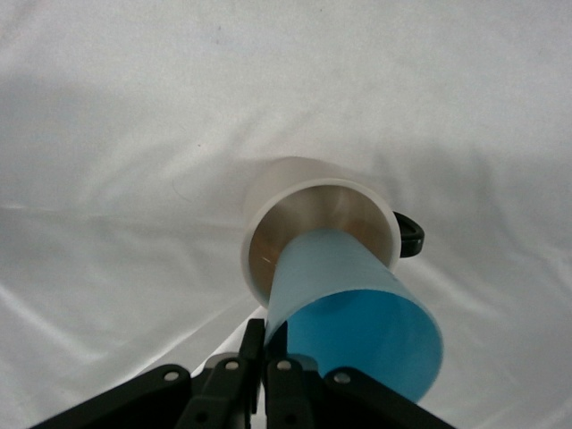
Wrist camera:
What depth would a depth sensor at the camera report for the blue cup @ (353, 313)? 21.0 cm.
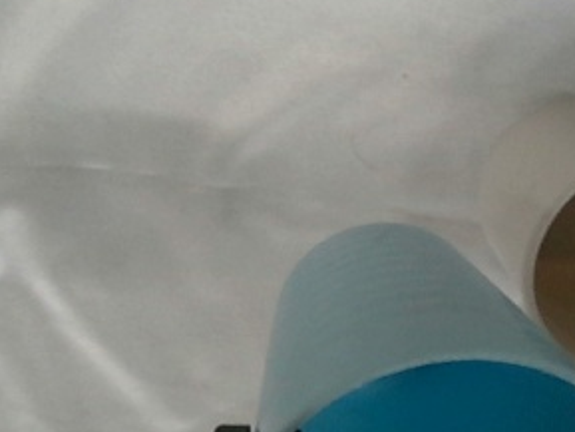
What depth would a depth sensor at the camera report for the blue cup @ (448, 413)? 21.3 cm.
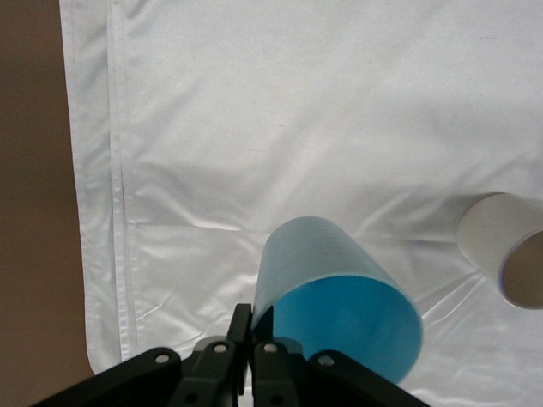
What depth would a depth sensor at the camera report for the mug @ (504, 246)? 29.7 cm.
